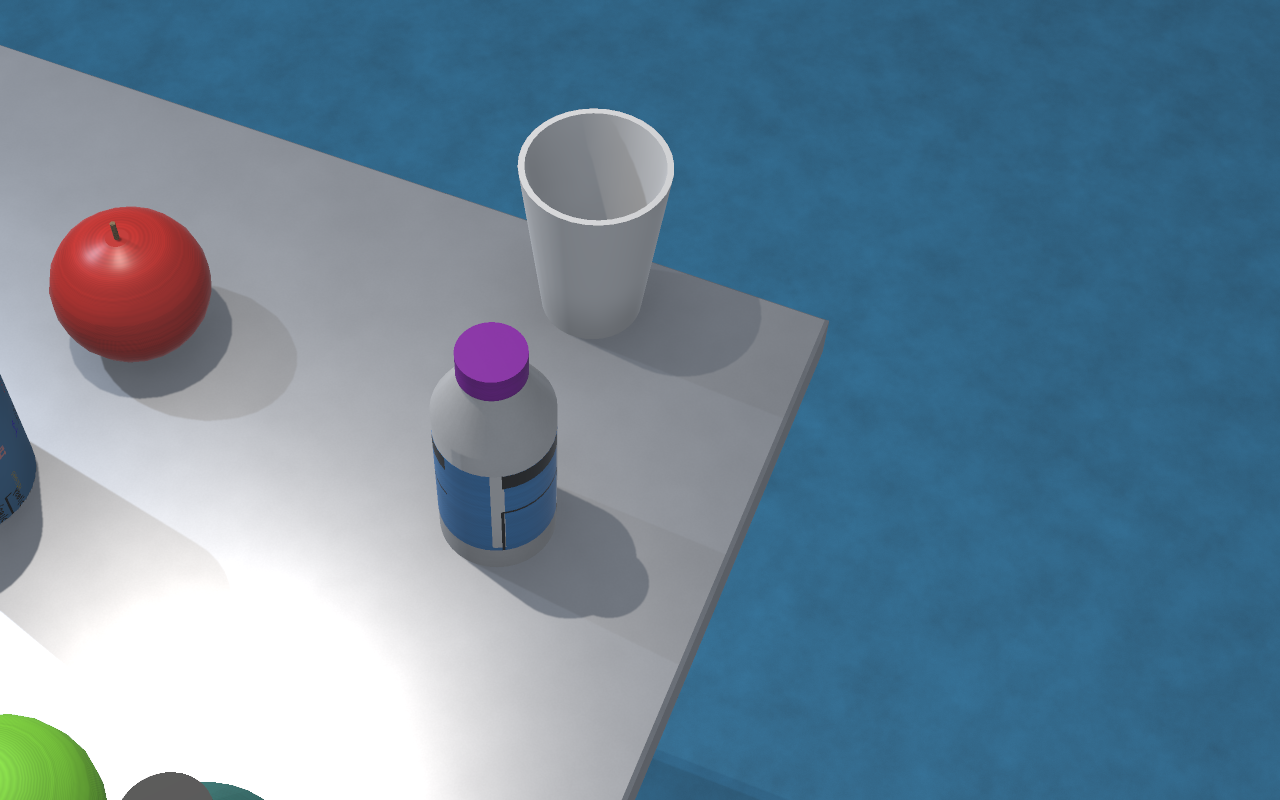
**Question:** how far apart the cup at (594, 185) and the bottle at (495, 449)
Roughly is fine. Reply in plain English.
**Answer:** 0.19 m or so.

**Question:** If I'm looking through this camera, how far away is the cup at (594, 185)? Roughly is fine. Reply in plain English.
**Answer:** About 0.86 m.

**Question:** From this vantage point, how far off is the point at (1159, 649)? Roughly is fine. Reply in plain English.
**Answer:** I'd estimate 1.78 m.

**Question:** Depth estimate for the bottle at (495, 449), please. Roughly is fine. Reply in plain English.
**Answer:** It's 0.73 m away.

